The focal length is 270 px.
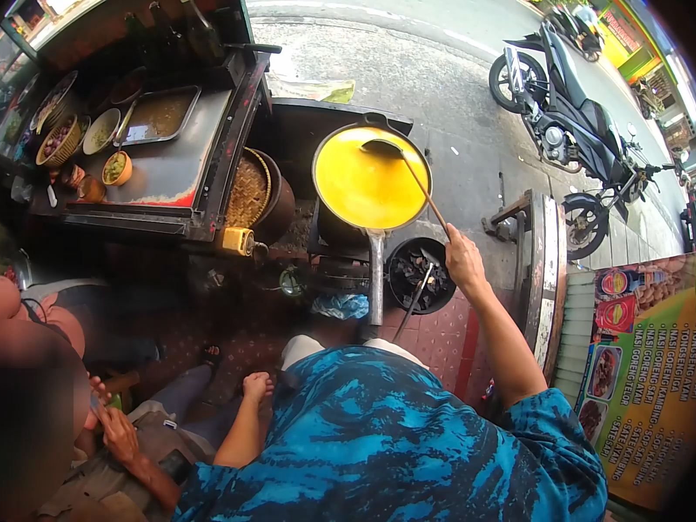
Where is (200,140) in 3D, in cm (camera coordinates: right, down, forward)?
(-33.6, -28.5, 50.7)

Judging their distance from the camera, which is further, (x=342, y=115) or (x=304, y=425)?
(x=342, y=115)

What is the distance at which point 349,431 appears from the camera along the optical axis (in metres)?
0.23

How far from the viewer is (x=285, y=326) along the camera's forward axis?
1.23m

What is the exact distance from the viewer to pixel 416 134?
5.193 ft

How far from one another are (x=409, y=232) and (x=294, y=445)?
53.07 inches

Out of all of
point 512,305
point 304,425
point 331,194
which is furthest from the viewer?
point 512,305

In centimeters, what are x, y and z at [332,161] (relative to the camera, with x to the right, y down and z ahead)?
(-3.9, -27.3, 69.9)

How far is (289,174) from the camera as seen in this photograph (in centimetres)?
121.4

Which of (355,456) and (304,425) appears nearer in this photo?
(355,456)

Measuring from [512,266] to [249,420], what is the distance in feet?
5.34

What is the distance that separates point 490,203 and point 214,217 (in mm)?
1649

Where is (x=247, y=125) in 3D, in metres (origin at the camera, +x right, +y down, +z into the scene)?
(-0.270, -0.378, 0.632)

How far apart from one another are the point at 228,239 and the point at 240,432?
0.39 m

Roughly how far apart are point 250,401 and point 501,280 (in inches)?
59.46

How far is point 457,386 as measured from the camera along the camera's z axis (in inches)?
51.33

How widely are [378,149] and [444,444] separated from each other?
69.8 centimetres

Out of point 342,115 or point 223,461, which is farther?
point 342,115

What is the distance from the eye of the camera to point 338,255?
3.189 ft

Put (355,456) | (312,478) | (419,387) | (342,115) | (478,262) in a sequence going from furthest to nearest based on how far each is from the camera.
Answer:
(342,115) → (478,262) → (419,387) → (355,456) → (312,478)

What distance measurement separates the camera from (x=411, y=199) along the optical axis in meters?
0.69

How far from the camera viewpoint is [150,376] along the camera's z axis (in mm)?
1085

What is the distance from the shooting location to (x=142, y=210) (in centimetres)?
46.9
